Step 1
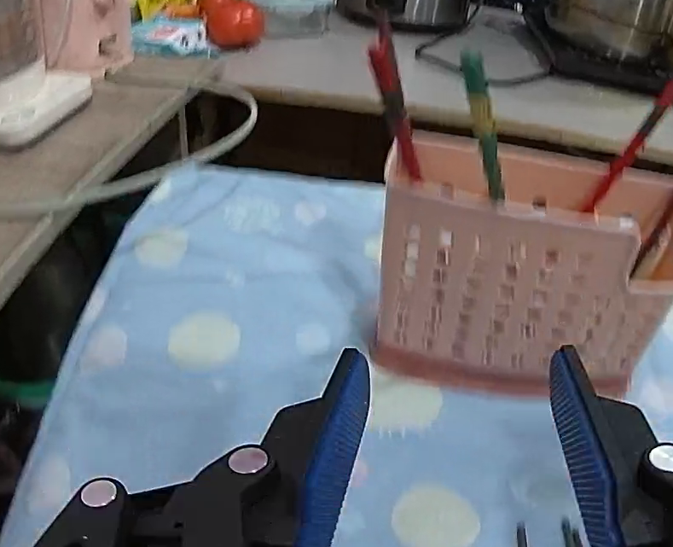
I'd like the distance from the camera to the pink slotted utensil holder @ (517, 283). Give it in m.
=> The camera is 0.272 m from the pink slotted utensil holder @ (517, 283).
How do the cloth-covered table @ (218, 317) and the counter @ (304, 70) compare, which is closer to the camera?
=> Pretty sure it's the cloth-covered table.
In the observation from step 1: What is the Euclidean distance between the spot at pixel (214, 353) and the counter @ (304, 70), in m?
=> The distance is about 0.455 m.
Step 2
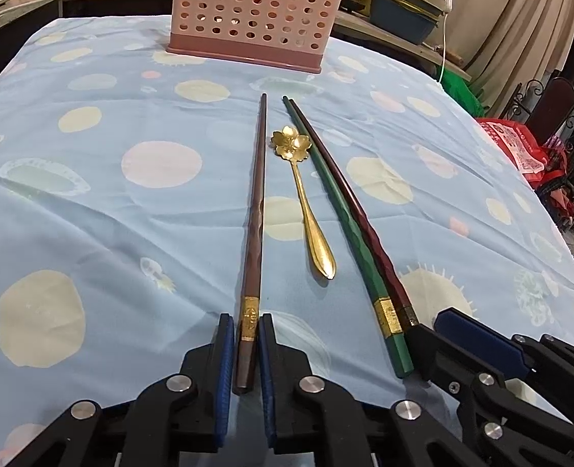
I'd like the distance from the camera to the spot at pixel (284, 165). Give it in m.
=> The depth is 0.200 m.
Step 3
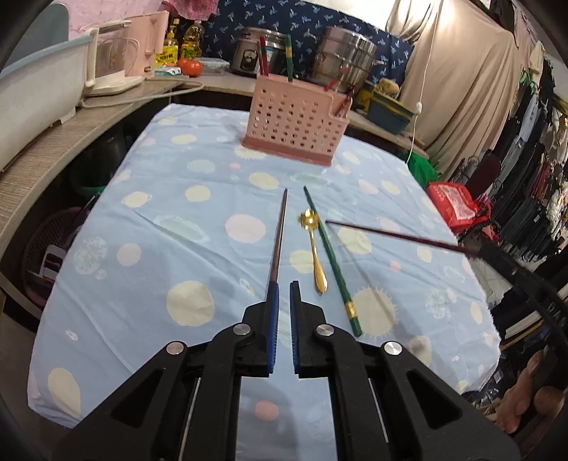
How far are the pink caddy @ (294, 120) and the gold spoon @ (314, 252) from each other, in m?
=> Somewhere around 0.242 m.
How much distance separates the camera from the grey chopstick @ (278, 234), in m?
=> It's roughly 0.264 m from the lens.
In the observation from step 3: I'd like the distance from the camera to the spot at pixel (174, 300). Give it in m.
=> 0.174 m or so.
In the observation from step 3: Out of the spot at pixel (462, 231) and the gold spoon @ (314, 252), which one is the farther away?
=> It would be the spot at pixel (462, 231).
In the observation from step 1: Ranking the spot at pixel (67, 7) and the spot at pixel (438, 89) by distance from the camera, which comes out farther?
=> The spot at pixel (438, 89) is further.
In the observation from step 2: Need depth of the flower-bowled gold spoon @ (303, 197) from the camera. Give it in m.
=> It's about 0.183 m away.
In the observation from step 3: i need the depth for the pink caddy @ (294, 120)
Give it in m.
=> I'd estimate 0.353 m.
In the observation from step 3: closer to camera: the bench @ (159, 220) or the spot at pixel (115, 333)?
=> the spot at pixel (115, 333)
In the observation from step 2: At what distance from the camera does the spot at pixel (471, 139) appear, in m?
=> 0.358 m from the camera.
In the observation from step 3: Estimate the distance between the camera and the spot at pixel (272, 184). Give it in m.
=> 0.329 m.
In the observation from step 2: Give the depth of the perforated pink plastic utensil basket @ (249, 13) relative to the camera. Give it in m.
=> 0.273 m or so.
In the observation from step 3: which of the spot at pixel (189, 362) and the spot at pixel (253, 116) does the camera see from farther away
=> the spot at pixel (253, 116)
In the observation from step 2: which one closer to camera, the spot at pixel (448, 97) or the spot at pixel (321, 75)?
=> The spot at pixel (321, 75) is nearer.
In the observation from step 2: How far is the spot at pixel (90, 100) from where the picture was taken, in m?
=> 0.199 m.
